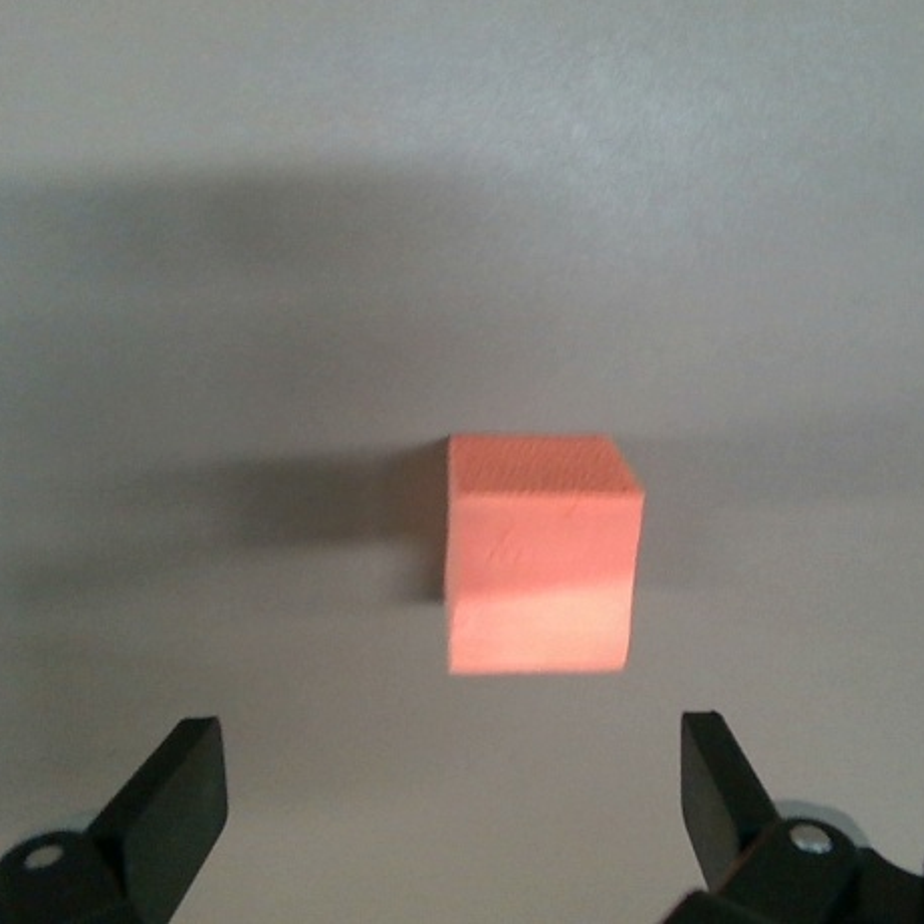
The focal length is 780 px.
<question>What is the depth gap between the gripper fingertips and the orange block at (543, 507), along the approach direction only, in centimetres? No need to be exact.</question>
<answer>7 cm</answer>
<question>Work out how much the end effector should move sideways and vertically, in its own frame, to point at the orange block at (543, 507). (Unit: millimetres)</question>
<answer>23 mm right, then 33 mm up</answer>
